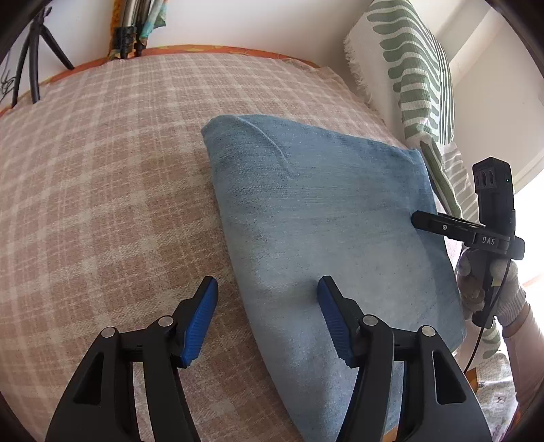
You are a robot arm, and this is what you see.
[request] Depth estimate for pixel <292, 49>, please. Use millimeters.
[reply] 422 millimetres.
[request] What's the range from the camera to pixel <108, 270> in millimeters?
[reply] 105 millimetres.
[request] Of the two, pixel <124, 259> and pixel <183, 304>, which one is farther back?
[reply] Pixel <124, 259>.
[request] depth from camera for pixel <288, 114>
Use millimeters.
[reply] 249 millimetres.
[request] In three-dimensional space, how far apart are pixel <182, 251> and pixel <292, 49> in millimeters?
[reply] 596 millimetres.
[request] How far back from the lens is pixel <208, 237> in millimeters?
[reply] 140 millimetres.
